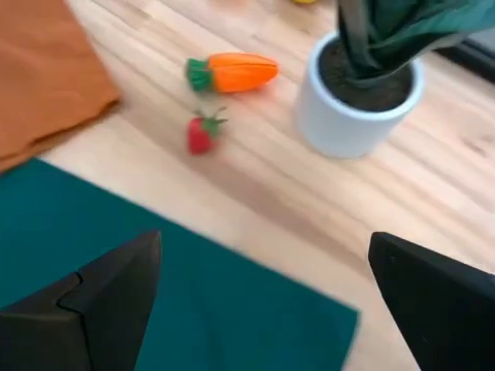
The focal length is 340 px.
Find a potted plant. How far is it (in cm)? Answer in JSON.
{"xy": [362, 86], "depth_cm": 26.8}
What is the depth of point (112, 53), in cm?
37.2
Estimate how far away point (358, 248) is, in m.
0.30
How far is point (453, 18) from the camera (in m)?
0.17
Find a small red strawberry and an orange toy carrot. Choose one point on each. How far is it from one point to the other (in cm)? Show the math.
Small red strawberry: at (204, 124), depth ~ 31.0 cm
Orange toy carrot: at (234, 72), depth ~ 32.6 cm
Difference in the image plane ~ 6.0 cm
Depth difference = 32.6 - 31.0 = 1.6 cm
Straight-line distance = sqrt(difference in the image plane**2 + depth difference**2) = sqrt(6.0**2 + 1.6**2) = 6.2 cm
